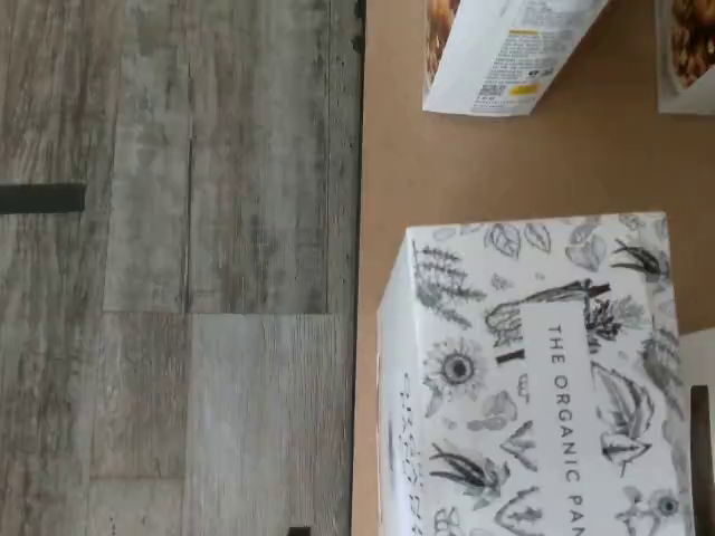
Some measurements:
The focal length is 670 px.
A string stretched from the brown shelf board at pixel 482,168 to pixel 573,281 would measure 20.7 cm.
The brown shelf board at pixel 482,168 is at a depth of 35.7 cm.
The range offset of pixel 540,139 beyond pixel 573,281 is 20.1 cm.
Pixel 629,67 has a depth from the camera of 36.8 cm.
Pixel 124,507 appears at a camera distance of 39.1 cm.
The distance from the camera to pixel 151,321 comes out to 41.0 cm.
The actual distance between pixel 124,507 and pixel 85,457 is close to 3.7 cm.
